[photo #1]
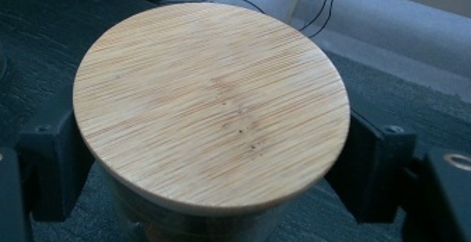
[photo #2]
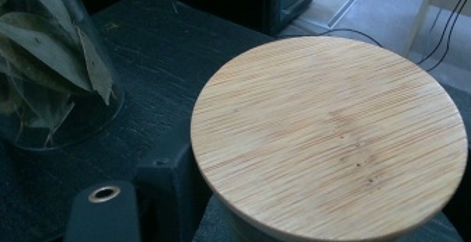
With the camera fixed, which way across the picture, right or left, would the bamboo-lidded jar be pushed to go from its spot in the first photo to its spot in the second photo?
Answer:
Right.
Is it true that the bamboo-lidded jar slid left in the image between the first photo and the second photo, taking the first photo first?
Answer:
No.
